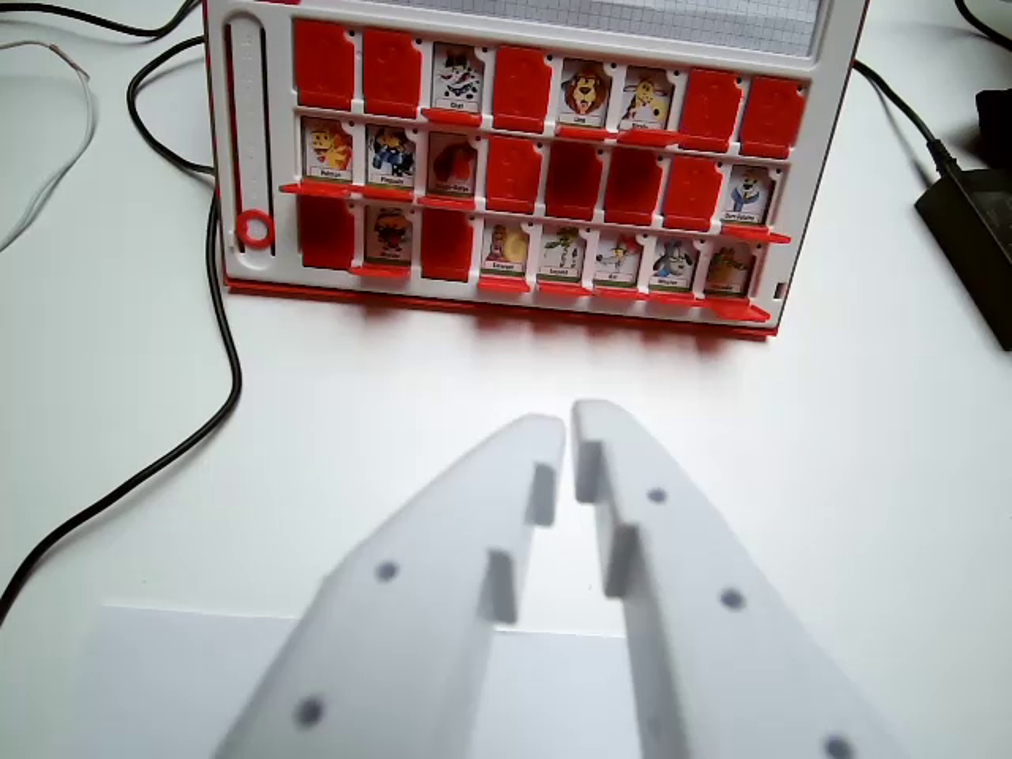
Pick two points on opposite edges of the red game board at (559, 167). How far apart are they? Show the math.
Actual span ≈ 30.5 cm
Endpoints: (219, 165), (820, 169)
Apparent span = √((820 − 219)² + (169 − 165)²) = 601 px
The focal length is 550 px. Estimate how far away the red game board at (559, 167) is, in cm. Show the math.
Distance from the camera = focal length × actual span ÷ apparent span = 550 × 30.5 ÷ 601 = 27.9 cm
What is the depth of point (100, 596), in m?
0.230
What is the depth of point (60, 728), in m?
0.207
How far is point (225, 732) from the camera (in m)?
0.211
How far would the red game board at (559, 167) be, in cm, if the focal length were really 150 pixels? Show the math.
Distance from the camera = focal length × actual span ÷ apparent span = 150 × 30.5 ÷ 601 = 7.6 cm
